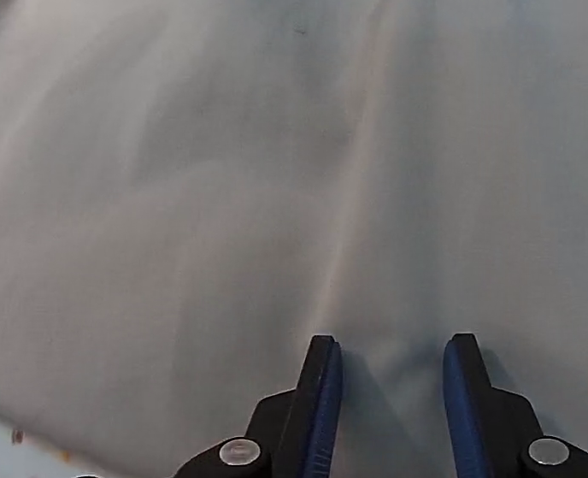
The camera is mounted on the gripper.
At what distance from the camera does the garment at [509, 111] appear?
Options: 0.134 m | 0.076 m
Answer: 0.134 m
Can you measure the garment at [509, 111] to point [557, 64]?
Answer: 0.023 m
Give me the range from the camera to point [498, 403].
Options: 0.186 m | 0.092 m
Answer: 0.092 m
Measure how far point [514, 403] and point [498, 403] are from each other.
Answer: 0.003 m
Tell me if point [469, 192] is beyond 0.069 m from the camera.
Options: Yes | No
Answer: Yes
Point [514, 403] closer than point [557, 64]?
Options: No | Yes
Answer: Yes
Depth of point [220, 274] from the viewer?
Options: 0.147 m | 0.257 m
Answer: 0.147 m
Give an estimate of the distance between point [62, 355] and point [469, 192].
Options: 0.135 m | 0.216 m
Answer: 0.135 m
